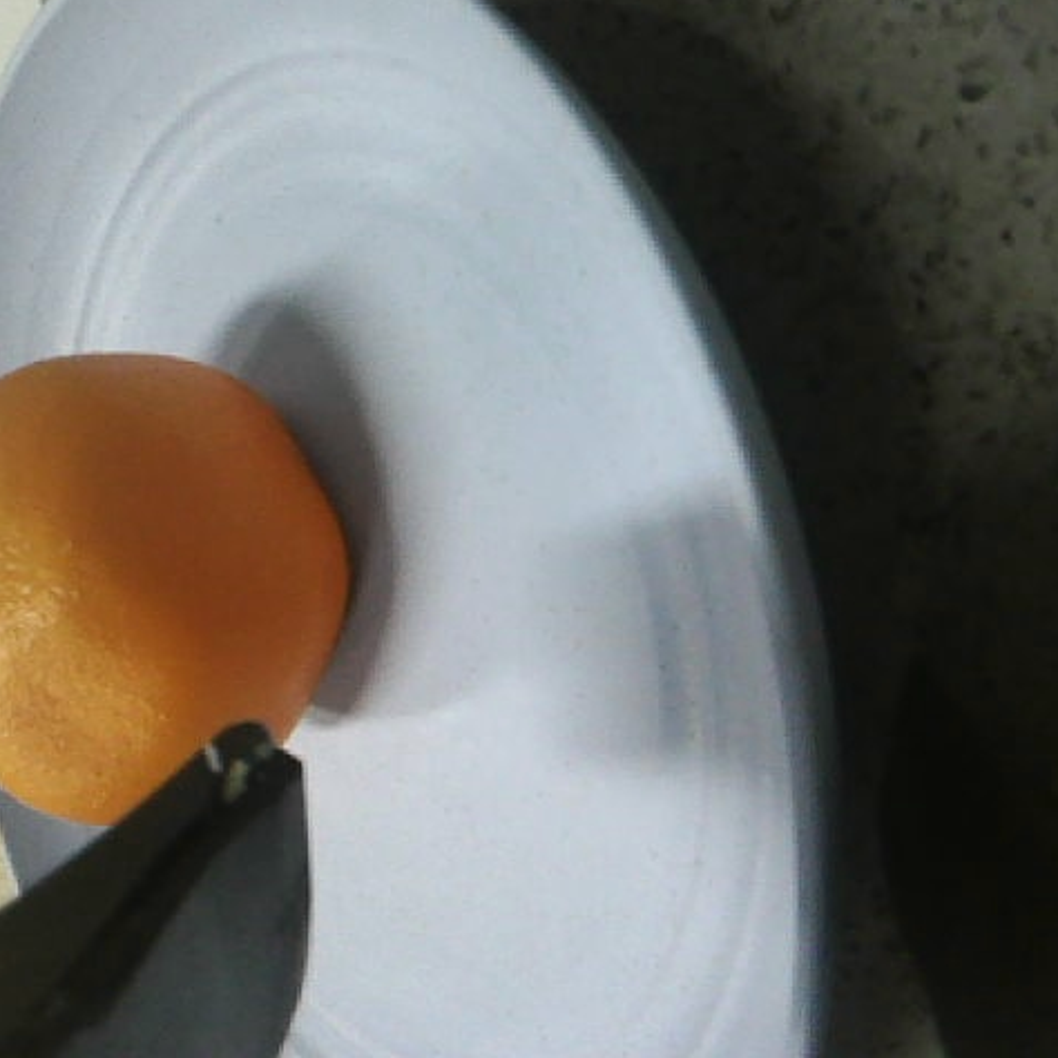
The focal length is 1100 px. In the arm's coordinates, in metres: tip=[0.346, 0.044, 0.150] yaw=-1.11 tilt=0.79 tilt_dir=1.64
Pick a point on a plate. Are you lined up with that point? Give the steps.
Plate: at (333, 193)
Spot straight below the gripper: (726, 742)
Error right in the picture ≈ -0.074 m
Error up in the picture ≈ 0.077 m
Picture right, in the arm's axes = (cos(yaw), sin(yaw)) = (cos(-1.11), sin(-1.11)) = (0.445, -0.896)
Picture up, in the arm's axes = (-sin(yaw), cos(yaw)) = (0.896, 0.445)
Move = error right * picture right + error up * picture up = -0.074 * (0.445, -0.896) + 0.077 * (0.896, 0.445) = (0.036, 0.101) m
Target = tip + move = (0.346, 0.044) + (0.036, 0.101) = (0.382, 0.145) m
Length of the move = sqrt(0.036^2 + 0.101^2) = 0.107 m
Lined up (within 0.02 m)? 0.107 >= 0.02, so no
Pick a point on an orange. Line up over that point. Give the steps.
Orange: at (135, 576)
Spot straight below the gripper: (726, 742)
Error right in the picture ≈ -0.071 m
Error up in the picture ≈ 0.019 m
Picture right, in the arm's axes = (cos(yaw), sin(yaw)) = (cos(-1.11), sin(-1.11)) = (0.445, -0.896)
Picture up, in the arm's axes = (-sin(yaw), cos(yaw)) = (0.896, 0.445)
Move = error right * picture right + error up * picture up = -0.071 * (0.445, -0.896) + 0.019 * (0.896, 0.445) = (-0.015, 0.072) m
Target = tip + move = (0.346, 0.044) + (-0.015, 0.072) = (0.331, 0.116) m
Length of the move = sqrt((-0.015)^2 + 0.072^2) = 0.074 m
Lined up before moving (within 0.02 m)? 0.074 >= 0.02, so no
